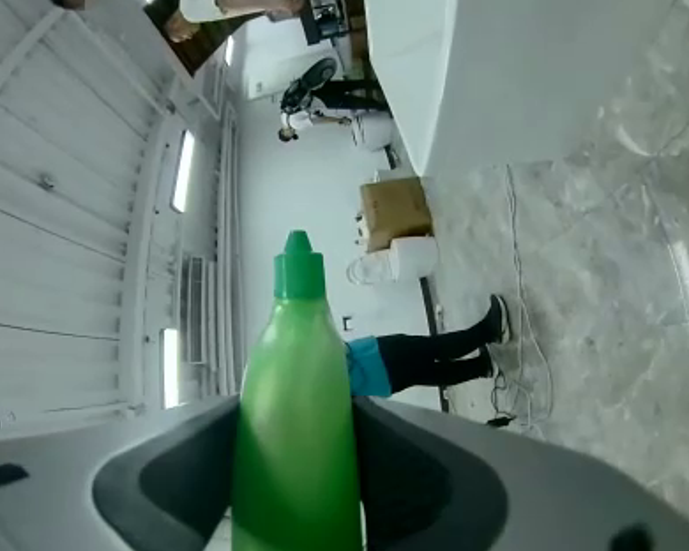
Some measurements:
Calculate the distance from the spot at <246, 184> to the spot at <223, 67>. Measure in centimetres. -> 266.1 centimetres
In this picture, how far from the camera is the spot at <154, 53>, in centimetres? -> 233.2 centimetres
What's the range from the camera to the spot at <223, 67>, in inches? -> 158.6 inches
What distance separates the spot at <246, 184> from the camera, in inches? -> 158.3 inches
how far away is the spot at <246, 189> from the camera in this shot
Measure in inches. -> 157.1 inches
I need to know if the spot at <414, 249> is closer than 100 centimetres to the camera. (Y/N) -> N
